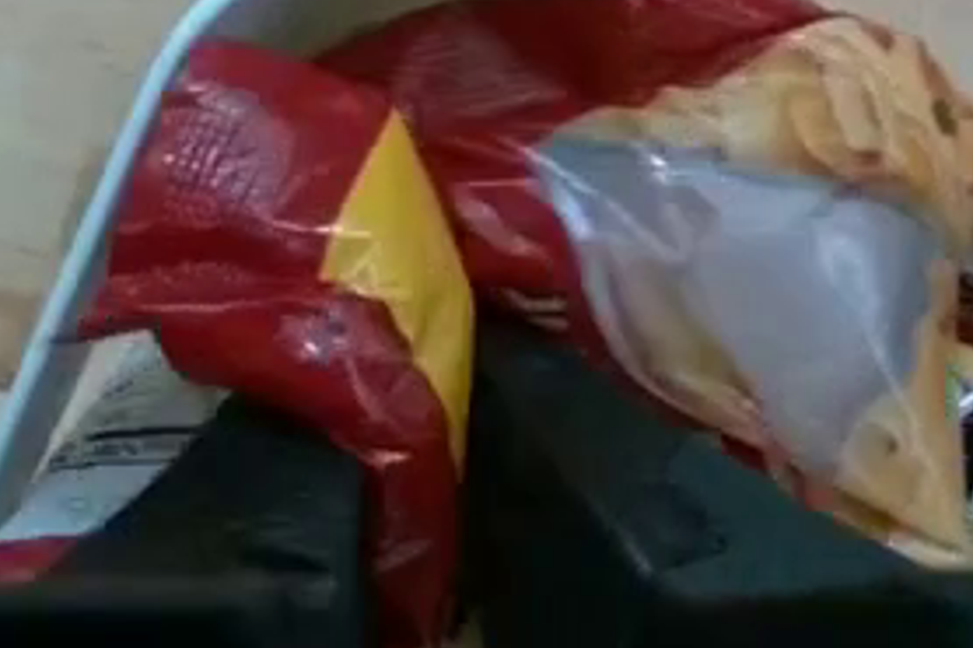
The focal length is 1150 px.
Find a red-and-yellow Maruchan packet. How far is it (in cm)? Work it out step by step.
Position in the image: (715, 148)
Endpoints: (364, 35), (953, 304)
Span in pixels = sqrt((953 - 364)^2 + (304 - 35)^2) = 648 px
True span ≈ 5.5 cm
Distance = focal length * true span / span in pixels = 1150 * 5.5 / 648 = 9.8 cm
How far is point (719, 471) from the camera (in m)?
0.069
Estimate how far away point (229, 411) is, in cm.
7.9
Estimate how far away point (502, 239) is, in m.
0.093
